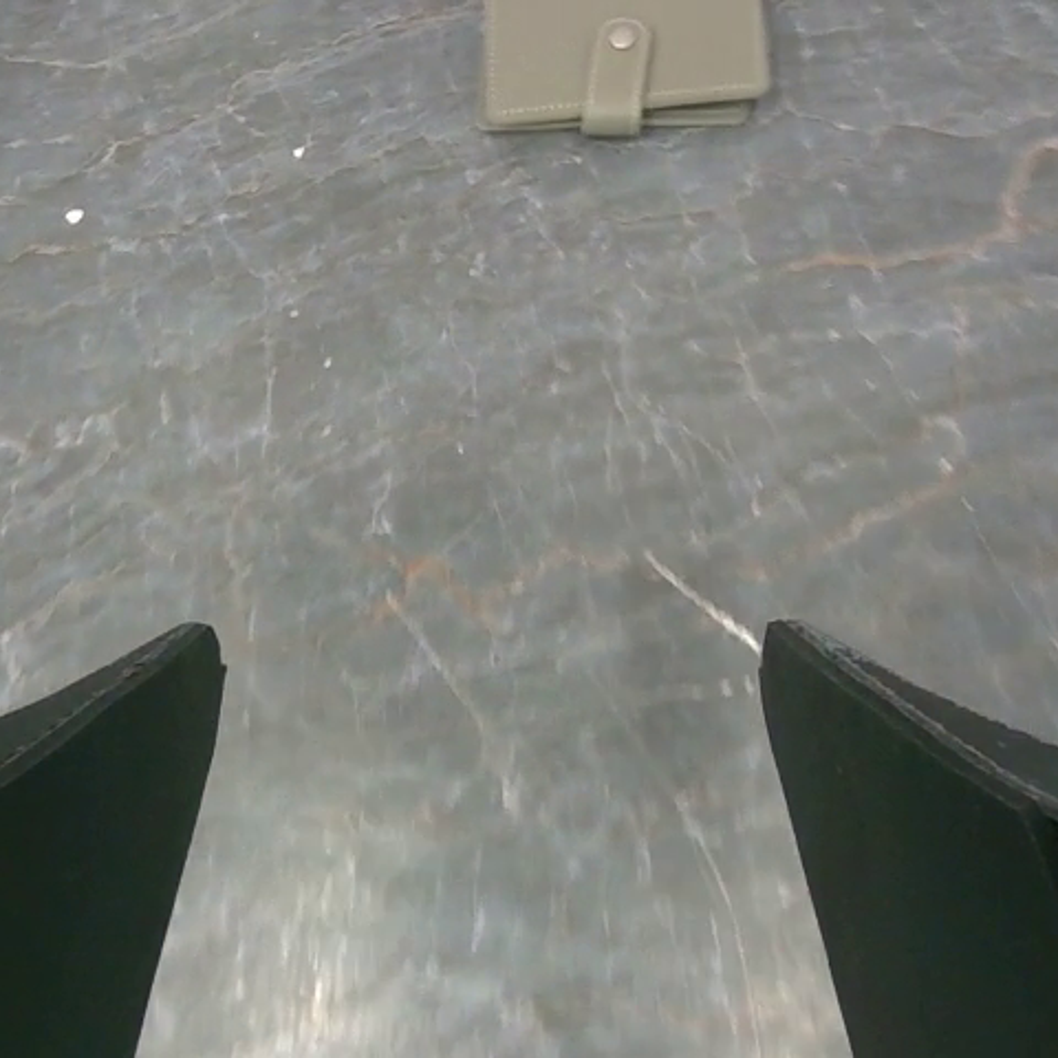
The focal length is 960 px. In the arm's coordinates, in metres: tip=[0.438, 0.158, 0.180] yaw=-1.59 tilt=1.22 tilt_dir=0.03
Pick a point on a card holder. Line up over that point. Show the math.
Card holder: pixel (609, 67)
Where the gripper would land: (570, 750)
Error right in the picture ≈ 0.023 m
Error up in the picture ≈ 0.255 m
Picture right, in the arm's axes = (cos(yaw), sin(yaw)) = (cos(-1.59), sin(-1.59)) = (-0.019, -1.000)
Picture up, in the arm's axes = (-sin(yaw), cos(yaw)) = (1.000, -0.019)
Move = error right · picture right + error up · picture up = 0.023 · (-0.019, -1.000) + 0.255 · (1.000, -0.019) = (0.255, -0.028) m
Goal = tip + move = (0.438, 0.158) + (0.255, -0.028) = (0.693, 0.130) m
Length of the move = √(0.255² + (-0.028)²) = 0.257 m
Lined up before the move (within 0.02 m)? 0.257 ≥ 0.02, so no
